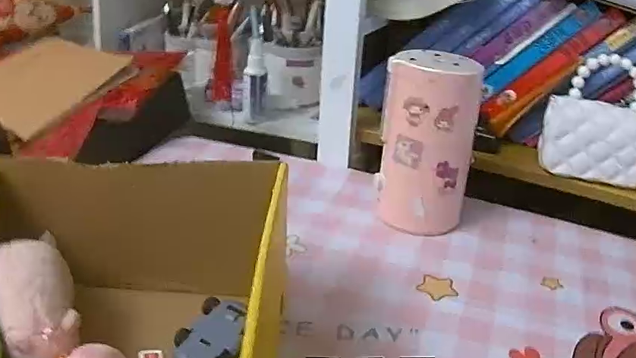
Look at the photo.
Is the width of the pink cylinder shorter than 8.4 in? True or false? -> True
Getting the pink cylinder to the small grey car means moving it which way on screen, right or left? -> Left
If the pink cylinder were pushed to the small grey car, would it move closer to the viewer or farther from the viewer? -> Closer
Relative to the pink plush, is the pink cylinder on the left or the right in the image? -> Right
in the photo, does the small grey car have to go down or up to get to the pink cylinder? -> Up
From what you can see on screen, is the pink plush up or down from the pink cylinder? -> Down
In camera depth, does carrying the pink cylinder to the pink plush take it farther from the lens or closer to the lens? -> Closer
